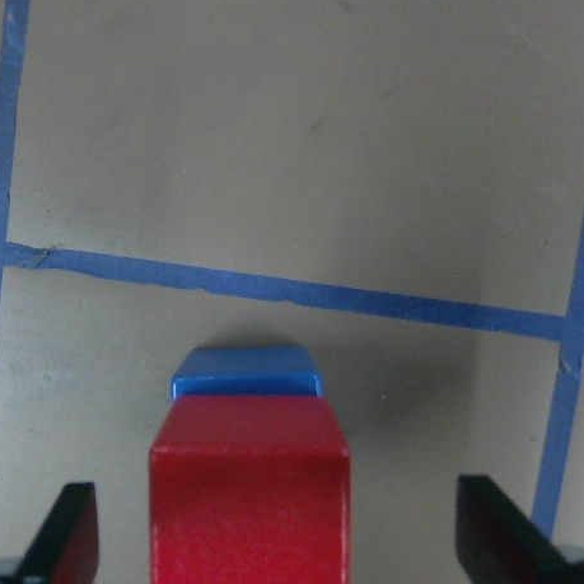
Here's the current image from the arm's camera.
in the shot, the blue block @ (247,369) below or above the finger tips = Above.
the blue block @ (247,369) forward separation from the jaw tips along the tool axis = 4.5 centimetres.
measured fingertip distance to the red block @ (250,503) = 1.4 centimetres.
